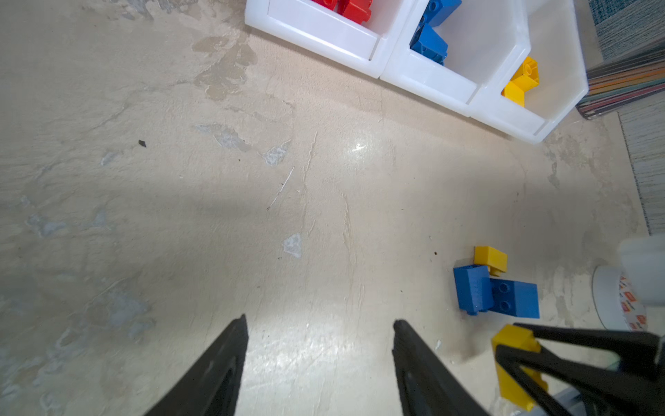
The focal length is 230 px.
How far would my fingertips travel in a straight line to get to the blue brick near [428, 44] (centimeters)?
29.8 centimetres, roughly.
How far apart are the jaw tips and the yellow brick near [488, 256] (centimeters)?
23.6 centimetres in a straight line.
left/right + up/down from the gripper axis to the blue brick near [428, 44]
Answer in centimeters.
You'd move 12.4 centimetres right and 11.8 centimetres up.
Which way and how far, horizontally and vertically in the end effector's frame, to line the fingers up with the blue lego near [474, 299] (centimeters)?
The gripper should go 15.3 centimetres right and 9.5 centimetres down.
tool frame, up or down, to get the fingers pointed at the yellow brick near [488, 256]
You'd move down.
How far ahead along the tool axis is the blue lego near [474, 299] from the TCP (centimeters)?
Close to 10.1 centimetres.
